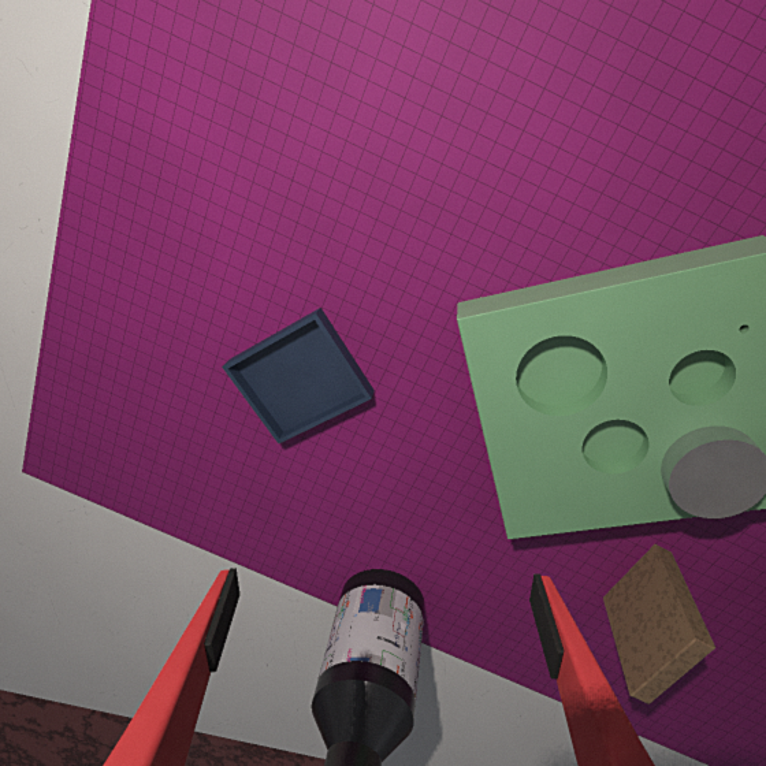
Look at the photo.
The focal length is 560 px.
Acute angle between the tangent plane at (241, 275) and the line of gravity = 90 deg
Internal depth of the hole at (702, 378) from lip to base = 0.013 m
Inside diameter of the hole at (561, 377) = 0.044 m
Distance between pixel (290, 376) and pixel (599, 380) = 0.170 m
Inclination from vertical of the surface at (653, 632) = 0 deg
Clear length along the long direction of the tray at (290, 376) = 0.062 m
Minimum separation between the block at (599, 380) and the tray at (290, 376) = 0.058 m
